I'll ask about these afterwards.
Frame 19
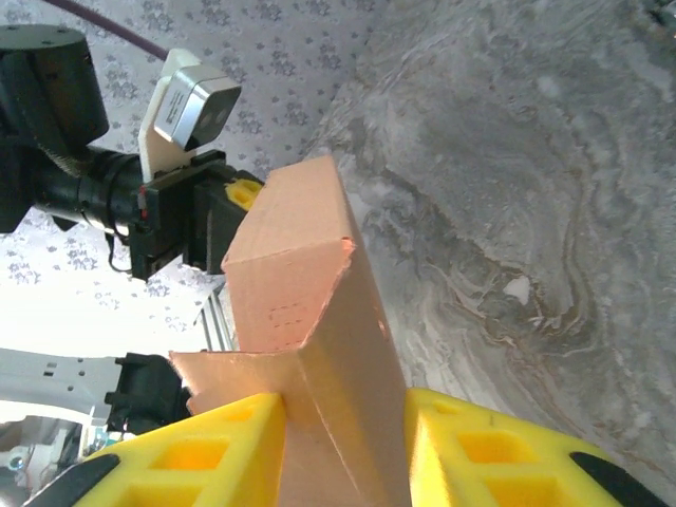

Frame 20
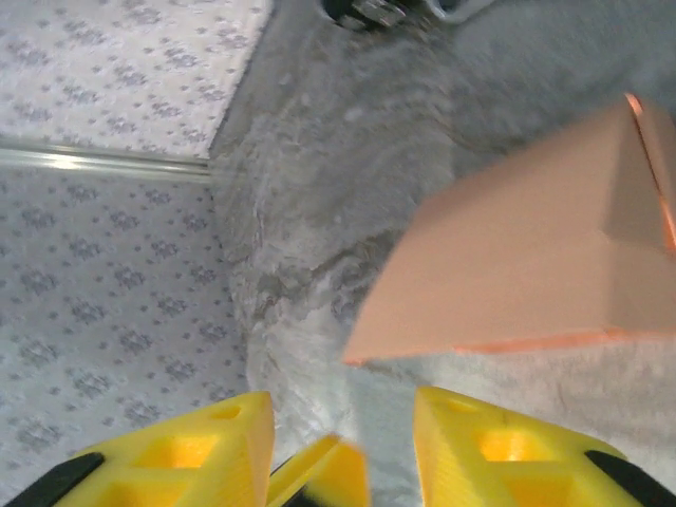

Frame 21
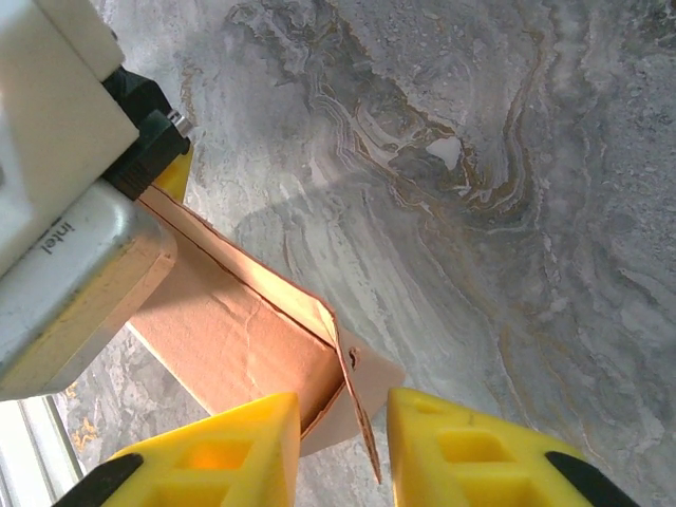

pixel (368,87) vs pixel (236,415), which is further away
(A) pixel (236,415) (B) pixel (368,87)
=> (B) pixel (368,87)
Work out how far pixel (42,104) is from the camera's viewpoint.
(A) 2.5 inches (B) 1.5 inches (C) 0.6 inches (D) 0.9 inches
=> (A) 2.5 inches
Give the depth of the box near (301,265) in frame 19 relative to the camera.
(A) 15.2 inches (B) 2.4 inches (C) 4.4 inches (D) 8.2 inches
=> (C) 4.4 inches
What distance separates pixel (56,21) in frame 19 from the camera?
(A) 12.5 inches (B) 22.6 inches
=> (B) 22.6 inches
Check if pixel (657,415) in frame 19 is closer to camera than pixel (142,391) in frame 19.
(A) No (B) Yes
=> (B) Yes
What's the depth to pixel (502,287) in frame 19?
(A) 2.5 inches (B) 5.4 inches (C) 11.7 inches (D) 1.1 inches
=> (C) 11.7 inches
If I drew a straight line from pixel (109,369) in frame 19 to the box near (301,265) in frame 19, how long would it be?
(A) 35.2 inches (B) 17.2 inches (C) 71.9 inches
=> (B) 17.2 inches
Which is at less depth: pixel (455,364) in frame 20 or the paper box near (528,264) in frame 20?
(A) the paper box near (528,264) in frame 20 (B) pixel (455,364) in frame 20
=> (A) the paper box near (528,264) in frame 20
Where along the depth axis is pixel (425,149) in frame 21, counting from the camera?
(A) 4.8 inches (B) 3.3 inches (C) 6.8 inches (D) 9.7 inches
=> (D) 9.7 inches
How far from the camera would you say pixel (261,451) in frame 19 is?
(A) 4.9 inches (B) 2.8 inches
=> (B) 2.8 inches
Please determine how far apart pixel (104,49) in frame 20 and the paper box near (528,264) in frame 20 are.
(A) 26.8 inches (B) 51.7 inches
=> (A) 26.8 inches
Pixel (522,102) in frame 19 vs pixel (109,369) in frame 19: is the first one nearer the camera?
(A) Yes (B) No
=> (A) Yes
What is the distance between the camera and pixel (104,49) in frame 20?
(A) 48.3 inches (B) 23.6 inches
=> (B) 23.6 inches
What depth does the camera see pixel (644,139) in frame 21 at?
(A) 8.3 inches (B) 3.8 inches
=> (A) 8.3 inches
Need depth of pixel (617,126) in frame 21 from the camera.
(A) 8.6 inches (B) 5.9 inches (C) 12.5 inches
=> (A) 8.6 inches
